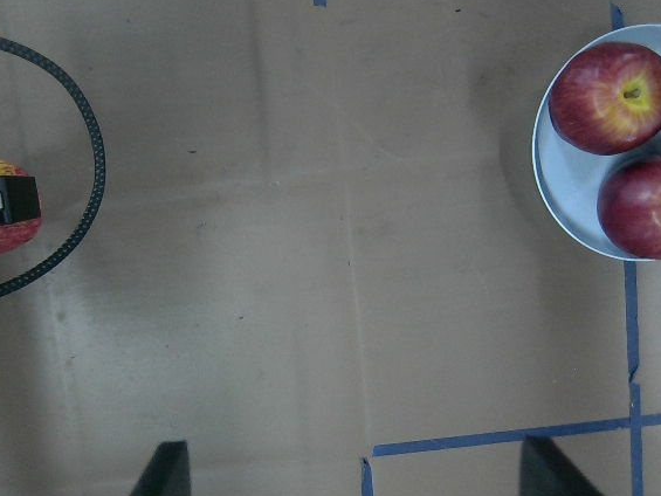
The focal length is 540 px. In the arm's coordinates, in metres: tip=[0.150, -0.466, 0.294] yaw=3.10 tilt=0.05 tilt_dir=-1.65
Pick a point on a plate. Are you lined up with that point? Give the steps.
Plate: at (570, 174)
Going straight down, the gripper lands at: (326, 310)
Error right in the image ≈ 0.199 m
Error up in the image ≈ 0.109 m
Image right, in the arm's axes = (cos(yaw), sin(yaw)) = (cos(3.10), sin(3.10)) = (-0.999, 0.042)
Image up, in the arm's axes = (-sin(yaw), cos(yaw)) = (-0.042, -0.999)
Move = error right × image right + error up × image up = 0.199 × (-0.999, 0.042) + 0.109 × (-0.042, -0.999) = (-0.203, -0.101) m
New position = tip + move = (0.150, -0.466) + (-0.203, -0.101) = (-0.053, -0.567) m
Length of the move = √((-0.203)² + (-0.101)²) = 0.227 m
Lined up (within 0.02 m)? 0.227 ≥ 0.02, so no
